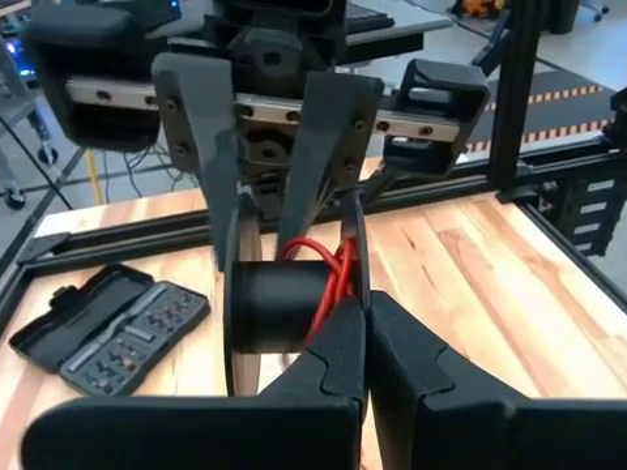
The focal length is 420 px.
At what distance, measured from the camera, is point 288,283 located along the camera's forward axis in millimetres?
123

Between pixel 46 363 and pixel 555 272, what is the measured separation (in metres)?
0.608

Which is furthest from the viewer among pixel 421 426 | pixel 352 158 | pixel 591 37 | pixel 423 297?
pixel 591 37

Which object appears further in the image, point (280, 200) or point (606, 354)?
point (280, 200)

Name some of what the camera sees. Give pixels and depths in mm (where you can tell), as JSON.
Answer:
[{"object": "thin red wire", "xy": [338, 280]}, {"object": "small black reel", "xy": [278, 303], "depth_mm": 120}]

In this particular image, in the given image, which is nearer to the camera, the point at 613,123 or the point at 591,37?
the point at 613,123

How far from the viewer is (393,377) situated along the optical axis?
75 mm

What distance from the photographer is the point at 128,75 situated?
0.186 meters

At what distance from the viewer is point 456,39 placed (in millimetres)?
3860

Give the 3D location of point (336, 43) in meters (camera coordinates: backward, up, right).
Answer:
(-0.185, 0.084, 0.010)

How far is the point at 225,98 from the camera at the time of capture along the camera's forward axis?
0.535 ft

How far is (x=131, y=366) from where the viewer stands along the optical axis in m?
0.448

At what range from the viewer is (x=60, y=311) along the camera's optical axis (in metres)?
0.539

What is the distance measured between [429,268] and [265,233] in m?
0.246

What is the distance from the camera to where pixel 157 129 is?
0.684 ft

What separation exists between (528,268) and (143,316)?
47.7 centimetres

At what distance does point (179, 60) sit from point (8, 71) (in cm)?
324.5

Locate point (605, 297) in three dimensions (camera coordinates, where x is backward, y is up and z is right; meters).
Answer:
(-0.472, -0.072, 0.337)
